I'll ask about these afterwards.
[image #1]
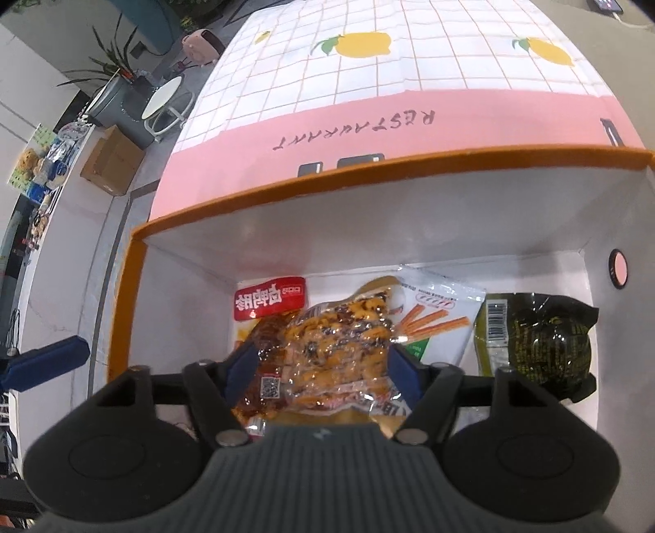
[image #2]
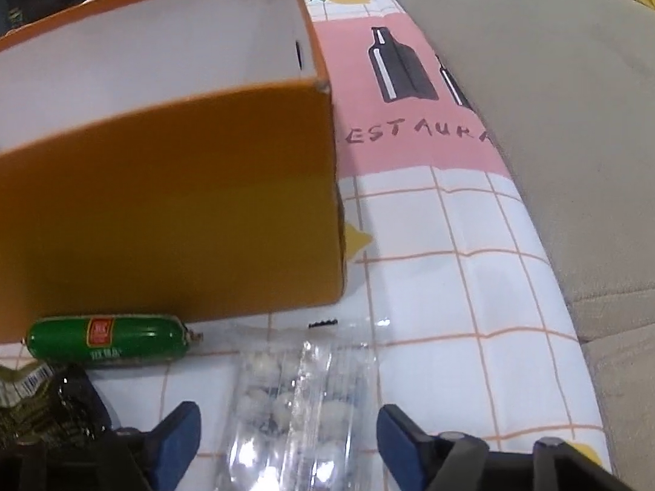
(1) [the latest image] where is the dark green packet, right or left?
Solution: left
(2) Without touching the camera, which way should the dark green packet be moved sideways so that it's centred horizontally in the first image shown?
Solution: left
